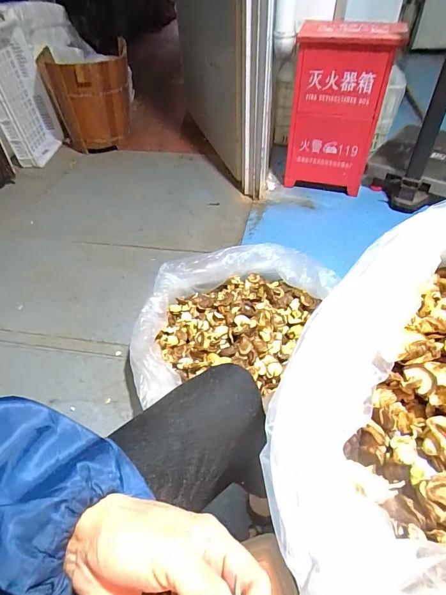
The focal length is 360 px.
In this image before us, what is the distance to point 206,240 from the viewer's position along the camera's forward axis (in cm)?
134.9

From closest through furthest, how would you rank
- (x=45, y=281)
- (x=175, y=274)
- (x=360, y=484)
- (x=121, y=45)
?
(x=360, y=484), (x=175, y=274), (x=45, y=281), (x=121, y=45)

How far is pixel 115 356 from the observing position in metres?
0.998

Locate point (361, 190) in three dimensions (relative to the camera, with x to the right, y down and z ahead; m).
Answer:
(0.573, -0.444, 1.491)

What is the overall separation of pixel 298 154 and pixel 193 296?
795 mm

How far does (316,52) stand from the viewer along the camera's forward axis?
3.861 feet

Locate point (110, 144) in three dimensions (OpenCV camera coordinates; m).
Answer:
(-0.607, -0.820, 1.934)

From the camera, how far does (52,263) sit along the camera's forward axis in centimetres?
135.7

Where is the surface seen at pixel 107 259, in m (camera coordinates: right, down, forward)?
(-0.427, -0.141, 1.330)

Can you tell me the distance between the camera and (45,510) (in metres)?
0.204

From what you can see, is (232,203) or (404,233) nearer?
(404,233)

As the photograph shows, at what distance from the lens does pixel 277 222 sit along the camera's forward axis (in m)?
1.438

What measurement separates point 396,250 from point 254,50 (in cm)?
120.1

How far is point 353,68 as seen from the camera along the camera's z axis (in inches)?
46.41

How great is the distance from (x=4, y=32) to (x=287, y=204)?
161.9 cm

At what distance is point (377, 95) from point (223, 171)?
80.3cm

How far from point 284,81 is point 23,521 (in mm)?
1745

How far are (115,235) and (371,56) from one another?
1.067 metres

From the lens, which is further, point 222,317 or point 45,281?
point 45,281

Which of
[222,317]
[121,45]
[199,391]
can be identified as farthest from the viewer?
[121,45]

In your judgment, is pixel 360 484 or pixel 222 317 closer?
pixel 360 484

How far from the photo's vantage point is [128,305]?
1.141 metres

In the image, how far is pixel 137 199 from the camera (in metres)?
1.610
